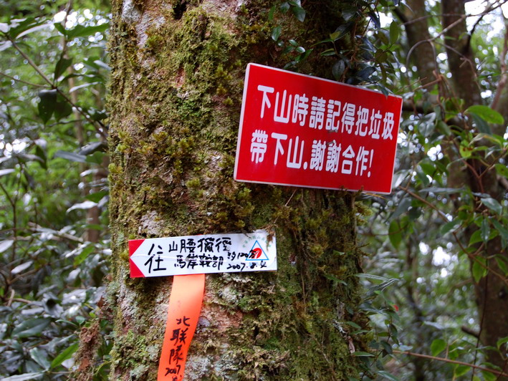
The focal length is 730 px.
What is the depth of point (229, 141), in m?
1.258
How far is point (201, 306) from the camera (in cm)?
121.3
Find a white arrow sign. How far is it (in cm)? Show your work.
Pixel: (202, 254)
Edges: (130, 258), (275, 250)
Size in pixels = √((275 − 130)² + (258 − 250)²) = 145 px
True size ≈ 24.5 cm
Distance from the camera = focal length × true size / size in pixels = 730 × 24.5 / 145 = 123.3 cm
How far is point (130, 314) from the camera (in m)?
1.250
